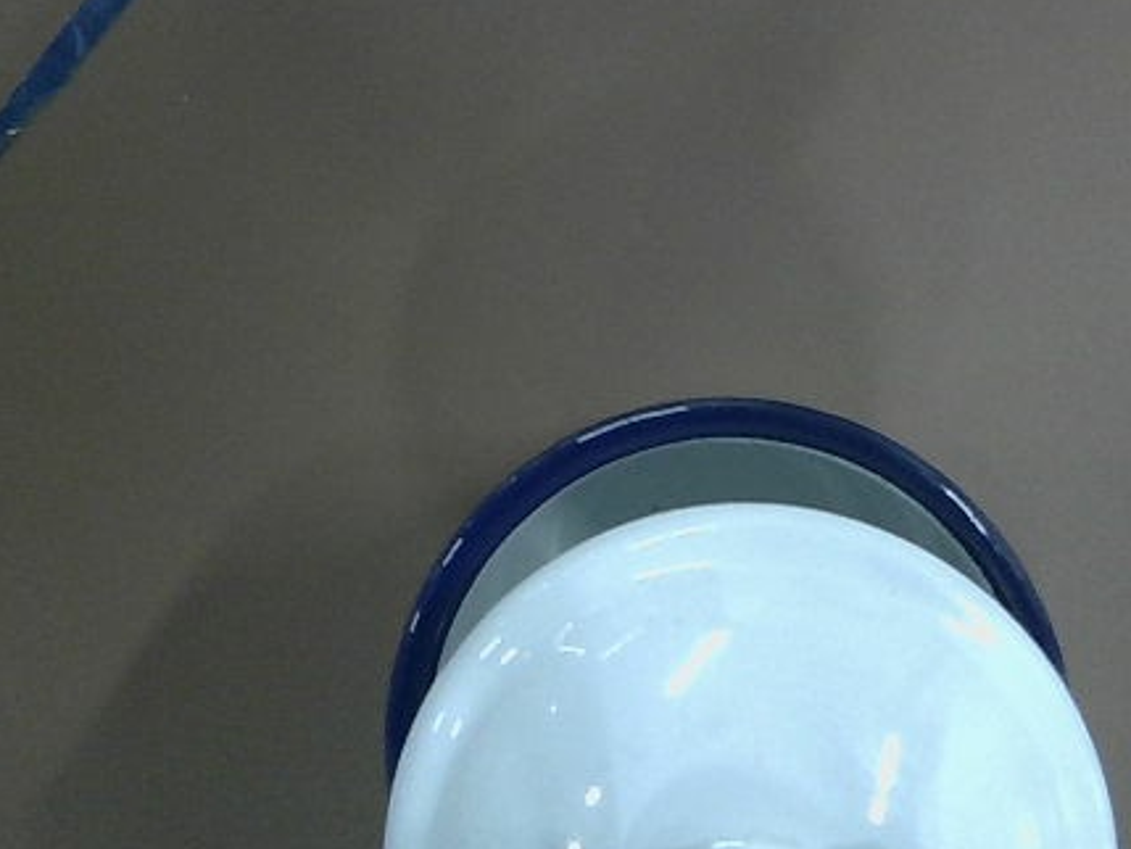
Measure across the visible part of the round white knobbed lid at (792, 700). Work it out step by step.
Physical size ~ 9.0 cm
Endpoints: (425, 700), (1071, 700)
Apparent size = 1071 - 425 = 646 px
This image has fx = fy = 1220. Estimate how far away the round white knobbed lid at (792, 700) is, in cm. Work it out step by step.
Depth = focal length * physical size / apparent size = 1220 * 9.0 / 646 = 17.0 cm
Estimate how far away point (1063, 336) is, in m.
0.301
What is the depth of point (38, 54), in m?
0.306
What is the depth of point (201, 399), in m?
0.301
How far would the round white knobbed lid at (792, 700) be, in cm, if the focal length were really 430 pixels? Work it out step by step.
Depth = focal length * physical size / apparent size = 430 * 9.0 / 646 = 6.0 cm
